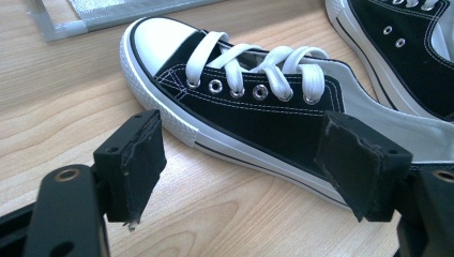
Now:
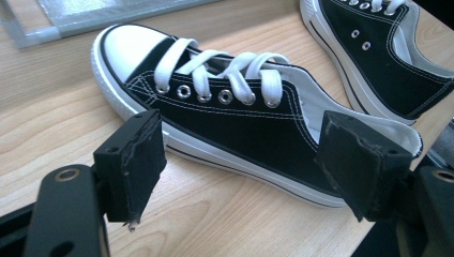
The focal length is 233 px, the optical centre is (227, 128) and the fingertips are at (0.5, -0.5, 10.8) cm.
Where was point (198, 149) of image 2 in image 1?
[227, 147]
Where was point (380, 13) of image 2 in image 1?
[417, 8]
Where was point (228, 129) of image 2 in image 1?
[262, 126]
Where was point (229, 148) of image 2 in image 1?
[261, 146]
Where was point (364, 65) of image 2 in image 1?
[397, 63]
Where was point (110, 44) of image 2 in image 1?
[140, 37]
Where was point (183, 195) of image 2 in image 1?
[211, 194]
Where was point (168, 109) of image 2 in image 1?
[199, 104]
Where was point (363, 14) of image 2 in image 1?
[397, 10]
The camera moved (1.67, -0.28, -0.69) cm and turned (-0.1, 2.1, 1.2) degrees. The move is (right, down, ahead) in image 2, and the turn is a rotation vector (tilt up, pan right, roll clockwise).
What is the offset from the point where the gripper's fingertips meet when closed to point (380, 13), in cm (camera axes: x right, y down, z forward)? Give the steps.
Same point in image 1: (417, 8)
Lens distortion: small
With the camera's turn undone = (417, 8) rotated by (0.1, -2.1, -1.2) degrees = (401, 7)
Disparity in x = 401 − 380 = 21 px
Pixels from centre = 401 − 227 = 174 px
Depth = (focal length × move right − pixels from centre × move ahead) ÷ disparity = (233 × 1.67 − 174 × (-0.69)) ÷ 21 = (389.11 − (-120.06)) ÷ 21 = 509.17 ÷ 21 = 24.2 cm
Right of the camera ≈ 16.1 cm
Down from the camera ≈ -12.1 cm
Offset = (right, down, depth) − fingertips = (16.1, -12.1, 24.2) − (0.5, -0.5, 10.8) = (15.6, -11.6, 13.4) cm
Between the fingers? no
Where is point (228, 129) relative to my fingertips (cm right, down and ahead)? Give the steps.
Same point in image 1: (262, 126)
Lens distortion: small
With the camera's turn undone = (262, 126) rotated by (0.1, -2.1, -1.2) degrees = (253, 125)
Disparity in x = 253 − 228 = 25 px
Pixels from centre = 253 − 227 = 26 px
Depth = (focal length × move right − pixels from centre × move ahead) ÷ disparity = (233 × 1.67 − 26 × (-0.69)) ÷ 25 = (389.11 − (-17.94)) ÷ 25 = 407.05 ÷ 25 = 16.3 cm
Right of the camera = (x − centre x) × depth ÷ focal length = (228 − 227) × 16.3 ÷ 233 = 0.1 cm
Down from the camera = (y − centre y) × depth ÷ focal length = (129 − 128) × 16.3 ÷ 233 = 0.1 cm
Offset = (right, down, depth) − fingertips = (0.1, 0.1, 16.3) − (0.5, -0.5, 10.8) = (-0.4, 0.6, 5.5) cm
Between the fingers? no
